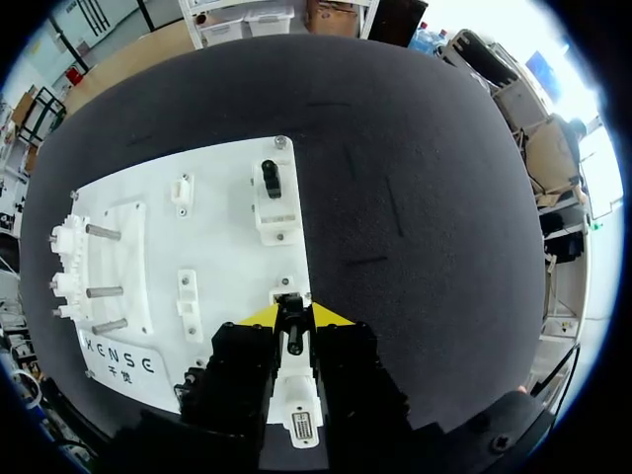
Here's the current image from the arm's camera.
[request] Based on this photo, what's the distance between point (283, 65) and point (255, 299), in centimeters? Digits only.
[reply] 25.7
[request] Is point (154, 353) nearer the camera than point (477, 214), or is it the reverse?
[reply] point (154, 353)
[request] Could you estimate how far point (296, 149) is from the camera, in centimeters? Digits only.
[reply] 17.4
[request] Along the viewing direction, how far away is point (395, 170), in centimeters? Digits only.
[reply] 17.8
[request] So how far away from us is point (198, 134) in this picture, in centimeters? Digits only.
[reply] 17.1
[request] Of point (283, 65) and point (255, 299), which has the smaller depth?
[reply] point (255, 299)
